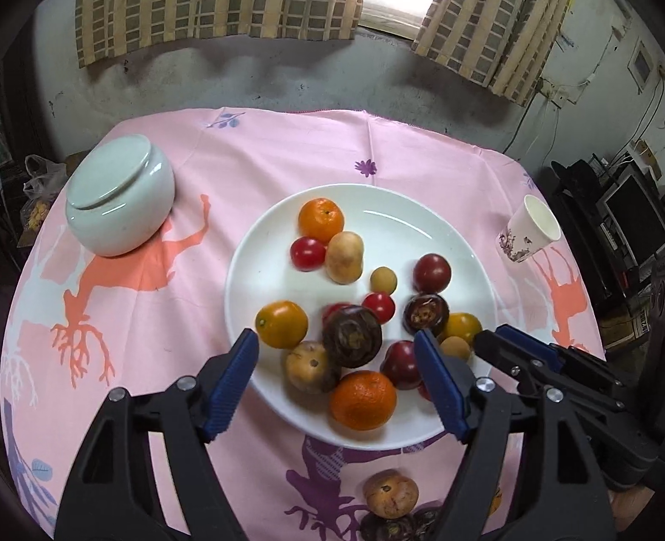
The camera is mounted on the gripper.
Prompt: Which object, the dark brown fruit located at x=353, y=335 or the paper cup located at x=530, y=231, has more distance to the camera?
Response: The paper cup

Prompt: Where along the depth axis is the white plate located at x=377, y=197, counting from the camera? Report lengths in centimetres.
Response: About 28.2cm

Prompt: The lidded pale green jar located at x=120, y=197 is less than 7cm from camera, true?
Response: No

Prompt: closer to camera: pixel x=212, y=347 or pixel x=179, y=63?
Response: Pixel x=212, y=347

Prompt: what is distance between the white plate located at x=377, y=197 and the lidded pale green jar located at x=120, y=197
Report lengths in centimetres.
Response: About 26.8cm

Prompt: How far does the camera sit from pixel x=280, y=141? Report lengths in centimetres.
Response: About 32.8cm

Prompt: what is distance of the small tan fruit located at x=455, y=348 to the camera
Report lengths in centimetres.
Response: About 19.4cm

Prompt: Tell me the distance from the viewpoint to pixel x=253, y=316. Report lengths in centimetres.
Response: About 20.3cm

